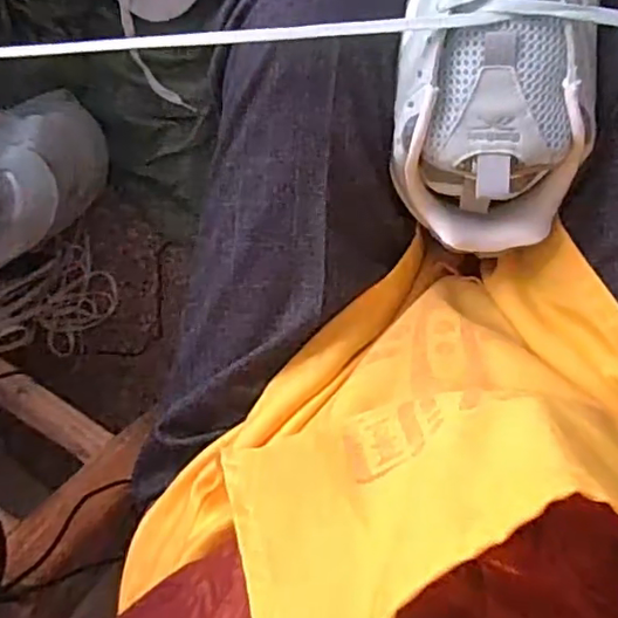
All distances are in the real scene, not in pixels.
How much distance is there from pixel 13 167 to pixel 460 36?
1.574ft

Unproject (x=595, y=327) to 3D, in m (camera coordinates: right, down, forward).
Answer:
(0.155, 0.006, 0.355)

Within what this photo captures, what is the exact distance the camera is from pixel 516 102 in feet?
1.00

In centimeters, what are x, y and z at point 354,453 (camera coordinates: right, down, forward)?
(2.0, 5.7, 29.9)

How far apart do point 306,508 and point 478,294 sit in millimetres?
179

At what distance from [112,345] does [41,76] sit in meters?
0.36

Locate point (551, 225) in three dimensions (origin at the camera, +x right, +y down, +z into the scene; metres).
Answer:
(0.139, -0.051, 0.365)

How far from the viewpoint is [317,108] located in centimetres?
33.4

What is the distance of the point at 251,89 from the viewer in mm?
344

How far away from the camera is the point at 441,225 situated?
14.41 inches

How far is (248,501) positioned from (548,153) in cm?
21.1

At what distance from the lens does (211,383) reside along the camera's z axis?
0.39m

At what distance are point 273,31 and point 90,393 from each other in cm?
67.0

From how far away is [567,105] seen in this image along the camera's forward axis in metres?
0.31

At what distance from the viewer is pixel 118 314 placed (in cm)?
89.5

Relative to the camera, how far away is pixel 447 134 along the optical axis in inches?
12.54

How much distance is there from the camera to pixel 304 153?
0.34 meters
